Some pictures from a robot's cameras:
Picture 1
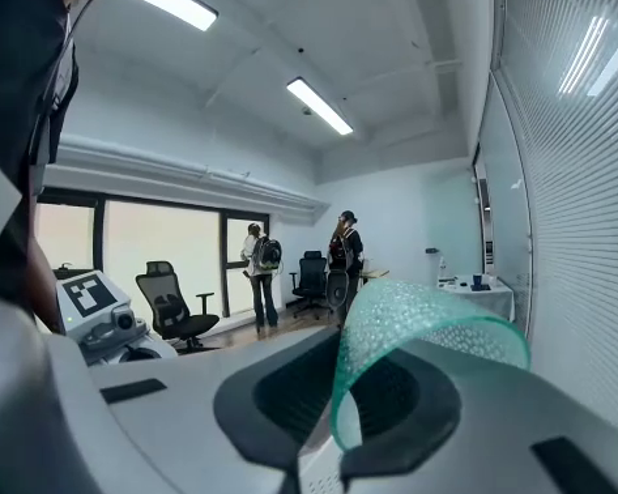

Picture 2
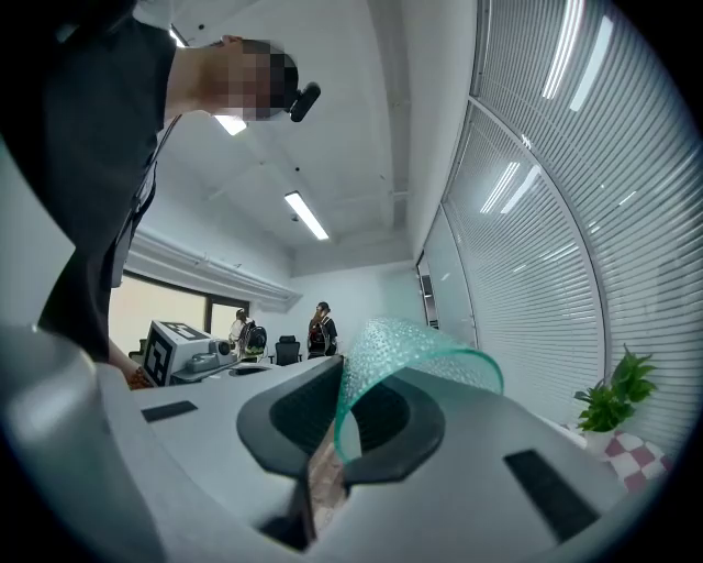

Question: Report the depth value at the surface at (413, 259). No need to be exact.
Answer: 3.7 m

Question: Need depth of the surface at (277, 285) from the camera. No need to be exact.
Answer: 3.1 m

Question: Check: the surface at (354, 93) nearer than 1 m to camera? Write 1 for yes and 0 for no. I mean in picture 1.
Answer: 0

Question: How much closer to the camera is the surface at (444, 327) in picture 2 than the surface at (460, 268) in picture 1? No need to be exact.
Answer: 0.5 m

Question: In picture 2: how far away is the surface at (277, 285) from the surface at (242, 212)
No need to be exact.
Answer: 1.6 m

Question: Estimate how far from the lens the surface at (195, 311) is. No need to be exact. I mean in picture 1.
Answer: 2.8 m

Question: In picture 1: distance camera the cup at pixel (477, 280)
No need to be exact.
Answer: 1.4 m

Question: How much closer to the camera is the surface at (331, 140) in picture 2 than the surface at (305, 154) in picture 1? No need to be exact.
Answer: 2.2 m

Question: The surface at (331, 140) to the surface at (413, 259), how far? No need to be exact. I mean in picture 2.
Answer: 2.9 m

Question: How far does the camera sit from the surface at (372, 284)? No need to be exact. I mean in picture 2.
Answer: 3.7 m

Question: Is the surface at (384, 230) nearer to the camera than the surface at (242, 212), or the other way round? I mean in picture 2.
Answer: the surface at (242, 212)

